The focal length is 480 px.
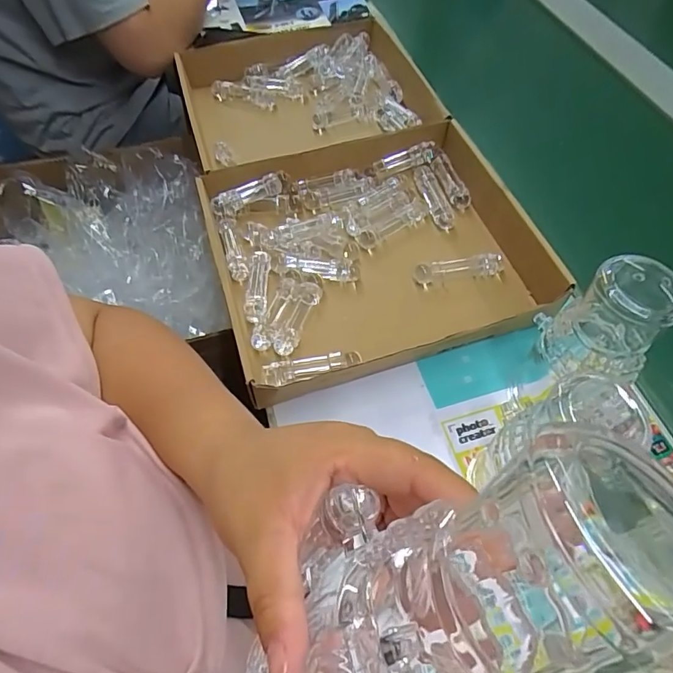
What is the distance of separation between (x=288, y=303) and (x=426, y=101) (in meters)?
0.37

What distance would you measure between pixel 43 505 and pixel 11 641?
0.167 ft

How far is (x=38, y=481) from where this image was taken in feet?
0.70

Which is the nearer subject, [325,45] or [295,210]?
[295,210]

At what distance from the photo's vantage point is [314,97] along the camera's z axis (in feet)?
2.30

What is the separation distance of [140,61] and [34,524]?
2.654 feet

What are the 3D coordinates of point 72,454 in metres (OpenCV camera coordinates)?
(-0.129, 0.058, 0.234)

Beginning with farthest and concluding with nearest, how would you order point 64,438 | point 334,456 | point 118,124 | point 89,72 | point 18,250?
point 118,124, point 89,72, point 18,250, point 64,438, point 334,456

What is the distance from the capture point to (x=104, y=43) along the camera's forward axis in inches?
29.43

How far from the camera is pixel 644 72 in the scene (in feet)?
2.79

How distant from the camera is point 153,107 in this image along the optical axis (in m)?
1.00

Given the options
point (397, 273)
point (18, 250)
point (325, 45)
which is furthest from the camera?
point (325, 45)

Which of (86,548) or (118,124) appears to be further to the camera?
(118,124)

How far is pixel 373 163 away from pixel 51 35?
22.79 inches

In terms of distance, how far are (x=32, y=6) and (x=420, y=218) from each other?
66.9cm

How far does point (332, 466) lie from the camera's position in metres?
0.19

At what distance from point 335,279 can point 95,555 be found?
349mm

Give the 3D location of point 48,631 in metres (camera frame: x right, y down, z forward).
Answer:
(-0.113, 0.115, 0.189)

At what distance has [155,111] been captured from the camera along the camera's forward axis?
3.280 feet

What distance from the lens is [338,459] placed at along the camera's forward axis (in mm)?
188

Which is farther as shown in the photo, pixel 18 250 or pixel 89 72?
pixel 89 72

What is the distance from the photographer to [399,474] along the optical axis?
7.04 inches

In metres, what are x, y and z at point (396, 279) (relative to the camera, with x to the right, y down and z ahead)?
(0.066, -0.063, 0.518)
